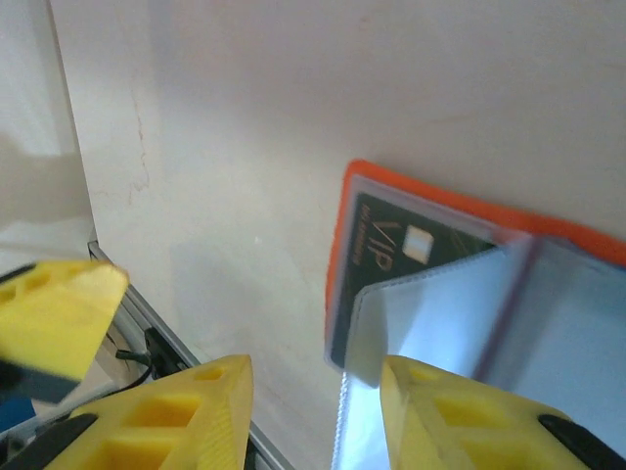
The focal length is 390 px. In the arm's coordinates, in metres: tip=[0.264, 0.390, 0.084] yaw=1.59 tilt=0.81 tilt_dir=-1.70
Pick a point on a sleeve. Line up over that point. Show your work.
Sleeve: at (450, 334)
Going straight down, the gripper lands at: (433, 296)
Gap right in the picture: about 0.007 m
Gap up in the picture: about -0.011 m
Picture right, in the arm's axes = (cos(yaw), sin(yaw)) = (cos(1.59), sin(1.59)) = (-0.019, 1.000)
Picture up, in the arm's axes = (-sin(yaw), cos(yaw)) = (-1.000, -0.019)
Move = gap right * picture right + gap up * picture up = 0.007 * (-0.019, 1.000) + (-0.011) * (-1.000, -0.019) = (0.011, 0.007) m
Target = tip + move = (0.264, 0.390) + (0.011, 0.007) = (0.275, 0.397) m
Length of the move = sqrt(0.011^2 + 0.007^2) = 0.013 m
Lined up before the move (within 0.02 m)? 0.013 < 0.02, so yes
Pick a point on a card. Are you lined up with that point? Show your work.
Card: at (372, 250)
Going straight down, the gripper lands at: (433, 296)
Gap right in the picture: about -0.029 m
Gap up in the picture: about 0.009 m
Picture right, in the arm's axes = (cos(yaw), sin(yaw)) = (cos(1.59), sin(1.59)) = (-0.019, 1.000)
Picture up, in the arm's axes = (-sin(yaw), cos(yaw)) = (-1.000, -0.019)
Move = gap right * picture right + gap up * picture up = -0.029 * (-0.019, 1.000) + 0.009 * (-1.000, -0.019) = (-0.008, -0.029) m
Target = tip + move = (0.264, 0.390) + (-0.008, -0.029) = (0.256, 0.361) m
Length of the move = sqrt((-0.008)^2 + (-0.029)^2) = 0.030 m
Lined up (within 0.02 m)? 0.030 >= 0.02, so no
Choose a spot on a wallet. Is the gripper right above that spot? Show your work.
Wallet: at (337, 255)
Going straight down, the gripper lands at: (433, 296)
Gap right in the picture: about -0.048 m
Gap up in the picture: about -0.001 m
Picture right, in the arm's axes = (cos(yaw), sin(yaw)) = (cos(1.59), sin(1.59)) = (-0.019, 1.000)
Picture up, in the arm's axes = (-sin(yaw), cos(yaw)) = (-1.000, -0.019)
Move = gap right * picture right + gap up * picture up = -0.048 * (-0.019, 1.000) + (-0.001) * (-1.000, -0.019) = (0.002, -0.048) m
Target = tip + move = (0.264, 0.390) + (0.002, -0.048) = (0.266, 0.342) m
Length of the move = sqrt(0.002^2 + (-0.048)^2) = 0.048 m
Lined up (within 0.02 m)? 0.048 >= 0.02, so no
